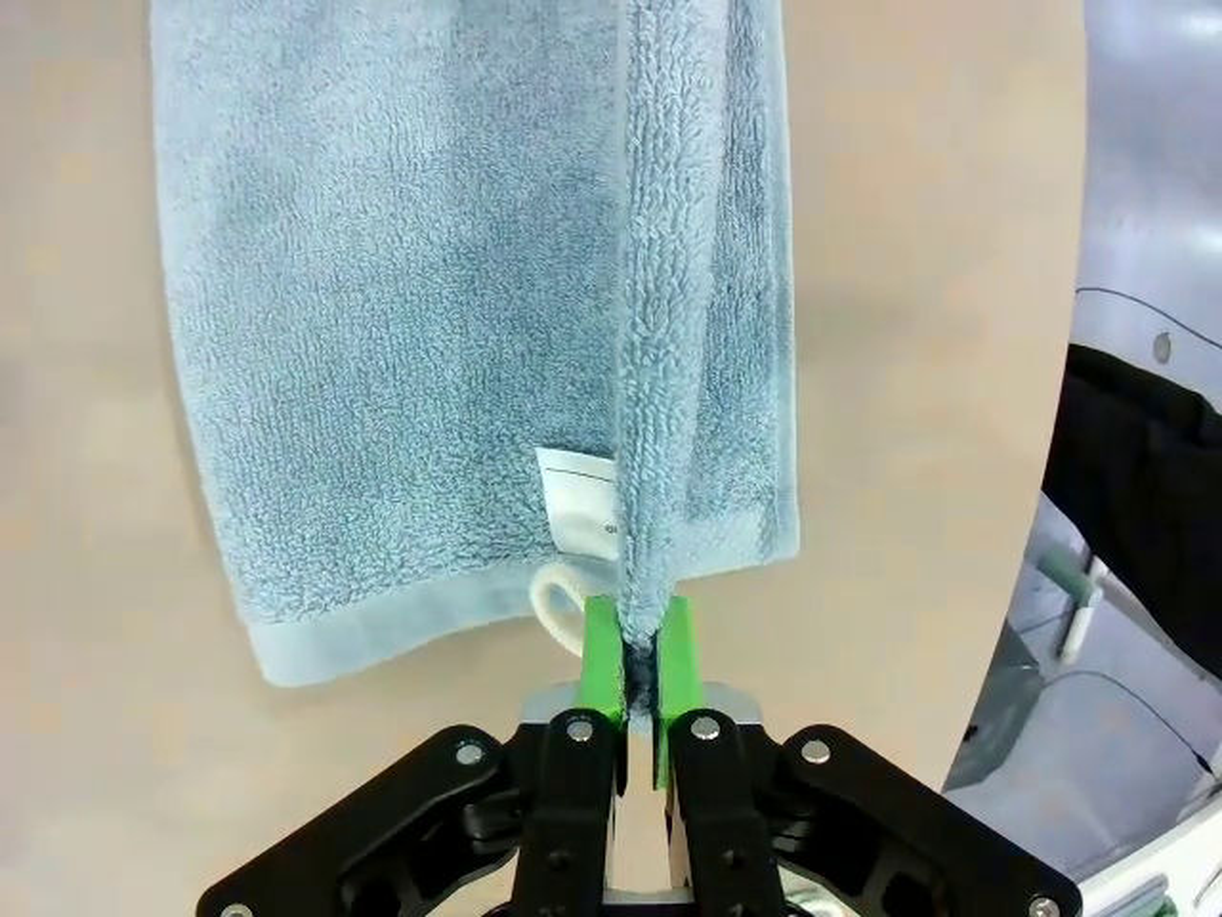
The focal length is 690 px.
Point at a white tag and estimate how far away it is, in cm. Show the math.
Pixel: (579, 482)
Edges: (576, 454), (579, 553)
Size in the image = √((579 − 576)² + (553 − 454)²) = 99 px
True size ≈ 2.7 cm
Depth = focal length × true size / size in the image = 690 × 2.7 / 99 = 18.8 cm
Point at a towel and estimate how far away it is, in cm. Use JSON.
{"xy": [478, 234], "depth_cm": 15.9}
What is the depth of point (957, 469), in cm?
20.9
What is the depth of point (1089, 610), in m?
1.414
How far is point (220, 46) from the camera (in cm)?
13.0
